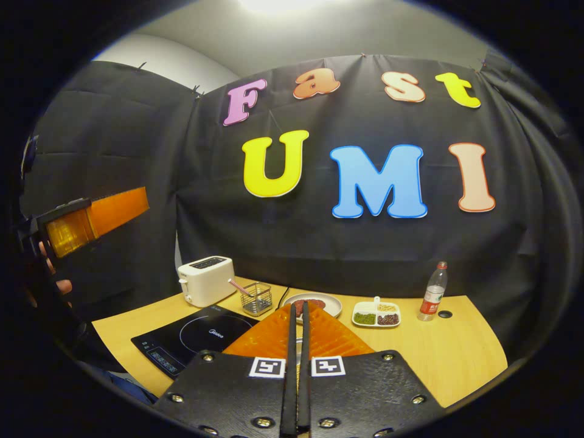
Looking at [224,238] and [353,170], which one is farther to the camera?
[224,238]

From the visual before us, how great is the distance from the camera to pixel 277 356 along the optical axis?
70mm

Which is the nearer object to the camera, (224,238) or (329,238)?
(329,238)

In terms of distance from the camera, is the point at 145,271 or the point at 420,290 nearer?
the point at 420,290

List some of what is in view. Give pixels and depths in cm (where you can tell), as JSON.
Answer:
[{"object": "cooktop", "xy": [193, 340], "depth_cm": 32.9}, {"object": "small wire basket", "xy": [257, 298]}, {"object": "white toaster", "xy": [206, 280], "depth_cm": 58.8}, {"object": "wooden table", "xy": [454, 359]}, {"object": "plastic bottle", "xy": [433, 292], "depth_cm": 42.9}]

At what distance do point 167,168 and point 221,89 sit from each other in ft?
2.338

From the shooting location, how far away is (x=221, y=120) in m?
0.978

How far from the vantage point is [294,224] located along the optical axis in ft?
2.580

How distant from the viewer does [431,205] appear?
567 mm

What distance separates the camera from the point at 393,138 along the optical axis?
2.026 feet

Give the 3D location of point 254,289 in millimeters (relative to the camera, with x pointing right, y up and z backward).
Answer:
(-159, -334, -765)

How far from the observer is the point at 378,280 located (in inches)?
25.96

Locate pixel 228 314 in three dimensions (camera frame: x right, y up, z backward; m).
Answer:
(-0.182, -0.305, -0.471)

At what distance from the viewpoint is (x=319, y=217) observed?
744mm

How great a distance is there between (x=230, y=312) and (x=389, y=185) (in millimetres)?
702

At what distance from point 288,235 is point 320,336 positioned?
0.710 m

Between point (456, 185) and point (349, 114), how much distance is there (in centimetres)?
53.5

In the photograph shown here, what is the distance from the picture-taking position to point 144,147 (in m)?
1.012
